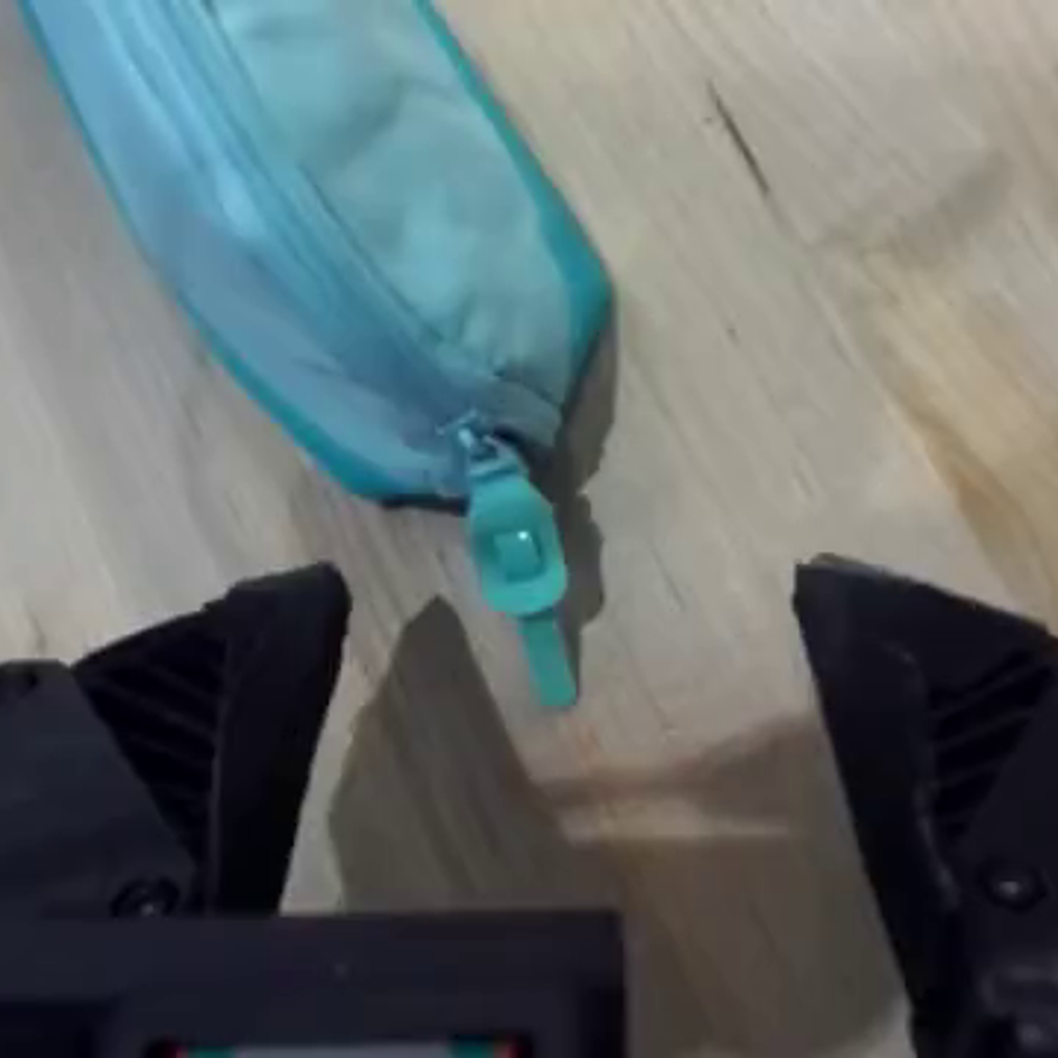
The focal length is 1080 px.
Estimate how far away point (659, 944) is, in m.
0.23
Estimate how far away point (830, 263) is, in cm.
23.7
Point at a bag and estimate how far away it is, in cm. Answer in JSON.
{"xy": [354, 221], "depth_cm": 18.5}
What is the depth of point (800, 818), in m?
0.22
